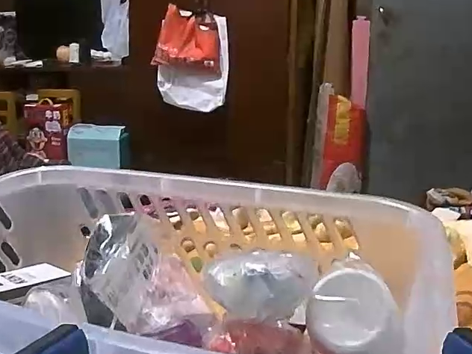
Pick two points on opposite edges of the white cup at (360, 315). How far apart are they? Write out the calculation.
Physical size ≈ 4.2 cm
Edges: (306, 326), (398, 308)
Size in pixels = √((398 − 306)² + (326 − 308)²) = 94 px
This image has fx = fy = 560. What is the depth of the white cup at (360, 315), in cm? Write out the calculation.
Depth = focal length × physical size / size in pixels = 560 × 4.2 / 94 = 25.0 cm
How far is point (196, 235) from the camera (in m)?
0.355
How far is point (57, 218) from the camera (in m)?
0.379
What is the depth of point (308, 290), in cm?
24.8
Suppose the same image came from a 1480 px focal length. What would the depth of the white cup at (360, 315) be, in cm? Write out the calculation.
Depth = focal length × physical size / size in pixels = 1480 × 4.2 / 94 = 66.1 cm
